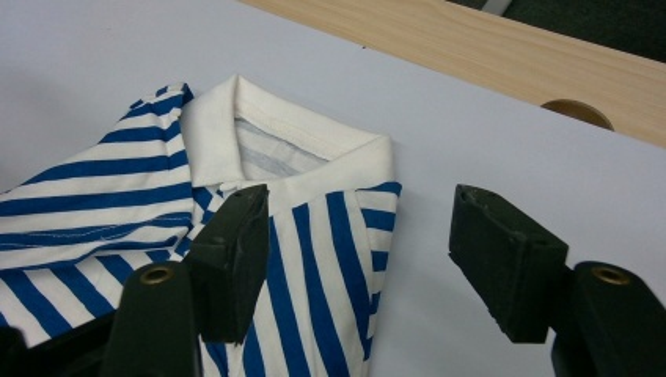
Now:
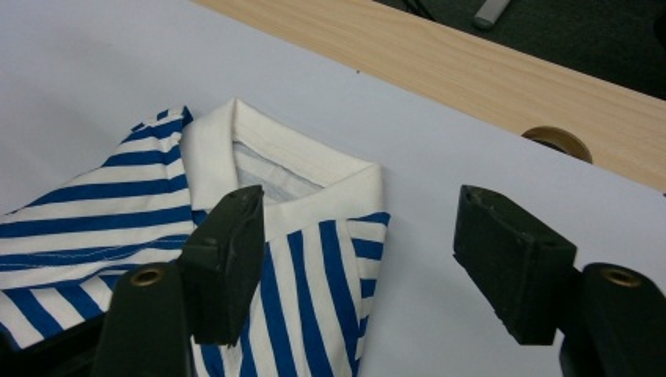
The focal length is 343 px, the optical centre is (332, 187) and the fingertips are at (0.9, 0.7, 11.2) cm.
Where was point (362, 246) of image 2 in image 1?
[373, 216]
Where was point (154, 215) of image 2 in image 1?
[153, 193]
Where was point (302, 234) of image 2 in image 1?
[308, 207]
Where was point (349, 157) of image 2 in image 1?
[356, 130]
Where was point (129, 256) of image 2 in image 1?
[126, 235]
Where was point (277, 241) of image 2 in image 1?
[281, 215]
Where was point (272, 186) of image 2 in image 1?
[276, 161]
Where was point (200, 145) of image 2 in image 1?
[201, 122]
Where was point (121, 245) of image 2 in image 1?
[119, 225]
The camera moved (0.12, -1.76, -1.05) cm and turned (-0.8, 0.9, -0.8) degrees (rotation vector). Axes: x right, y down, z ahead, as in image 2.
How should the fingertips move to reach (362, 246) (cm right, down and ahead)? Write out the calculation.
Match in image 1: (373, 216)
Lens distortion: small
With the camera's turn undone = (373, 216) rotated by (0.8, -0.9, 0.8) degrees = (367, 212)
Shift in y = 212 − 246 = -34 px
Pixels from centre = 212 − 187 = 25 px
Depth = (focal length × move down − pixels from centre × move ahead) / shift = (343 × (-1.76) − 25 × (-1.05)) / (-34) = (-603.68 − (-26.25)) / (-34) = -577.43 / (-34) = 17.0 cm
Right of the camera = (x − centre x) × depth / focal length = (362 − 332) × 17.0 / 343 = 1.5 cm
Down from the camera = (y − centre y) × depth / focal length = (246 − 187) × 17.0 / 343 = 2.9 cm
Offset = (right, down, depth) − fingertips = (1.5, 2.9, 17.0) − (0.9, 0.7, 11.2) = (0.6, 2.2, 5.8) cm
Between the fingers? no
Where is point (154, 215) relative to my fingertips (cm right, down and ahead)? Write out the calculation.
Match in image 1: (153, 193)
Lens distortion: small
With the camera's turn undone = (153, 193) rotated by (0.8, -0.9, 0.8) degrees = (146, 186)
Shift in y = 186 − 215 = -29 px
Pixels from centre = 186 − 187 = -1 px
Depth = (focal length × move down − pixels from centre × move ahead) / shift = (343 × (-1.76) − (-1) × (-1.05)) / (-29) = (-603.68 − 1.05) / (-29) = -604.73 / (-29) = 20.9 cm
Right of the camera = (x − centre x) × depth / focal length = (154 − 332) × 20.9 / 343 = -10.8 cm
Down from the camera = (y − centre y) × depth / focal length = (215 − 187) × 20.9 / 343 = 1.7 cm
Offset = (right, down, depth) − fingertips = (-10.8, 1.7, 20.9) − (0.9, 0.7, 11.2) = (-11.7, 1.0, 9.7) cm
Between the fingers? no
